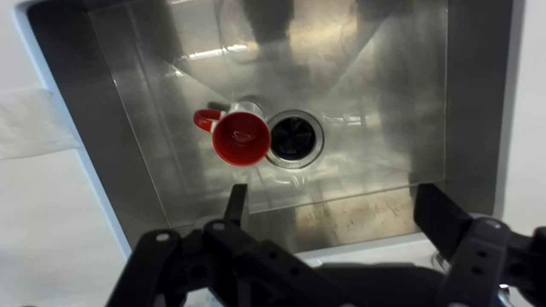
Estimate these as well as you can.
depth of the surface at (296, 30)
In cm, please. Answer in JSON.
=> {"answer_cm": 52.4}
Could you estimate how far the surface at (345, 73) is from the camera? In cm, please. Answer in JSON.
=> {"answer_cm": 55.4}
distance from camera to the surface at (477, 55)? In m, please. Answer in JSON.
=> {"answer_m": 0.473}
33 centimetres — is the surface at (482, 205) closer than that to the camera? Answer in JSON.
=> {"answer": false}
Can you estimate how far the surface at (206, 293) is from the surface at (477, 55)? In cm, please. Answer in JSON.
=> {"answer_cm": 56.1}
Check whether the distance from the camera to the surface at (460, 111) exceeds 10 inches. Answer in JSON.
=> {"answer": true}
